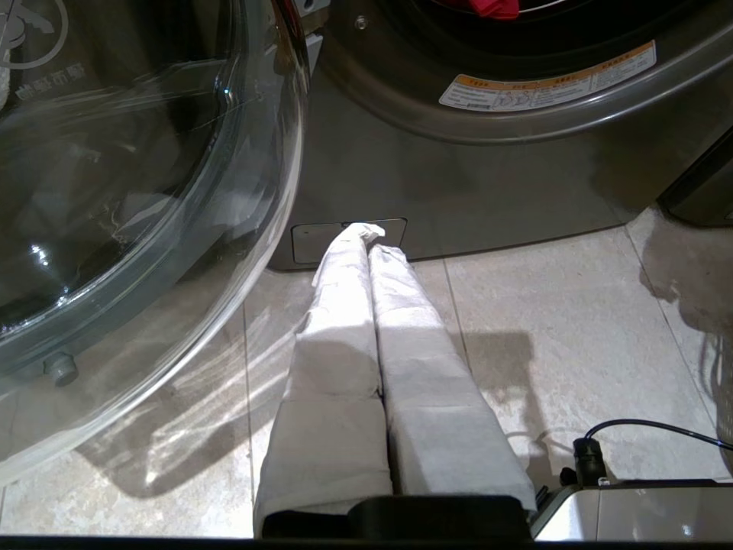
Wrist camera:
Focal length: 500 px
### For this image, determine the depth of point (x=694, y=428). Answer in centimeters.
Around 77.5 centimeters

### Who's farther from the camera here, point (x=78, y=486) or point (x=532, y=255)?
Point (x=532, y=255)

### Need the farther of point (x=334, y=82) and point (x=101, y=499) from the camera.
Point (x=101, y=499)

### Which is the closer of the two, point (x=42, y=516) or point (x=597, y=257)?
Point (x=42, y=516)

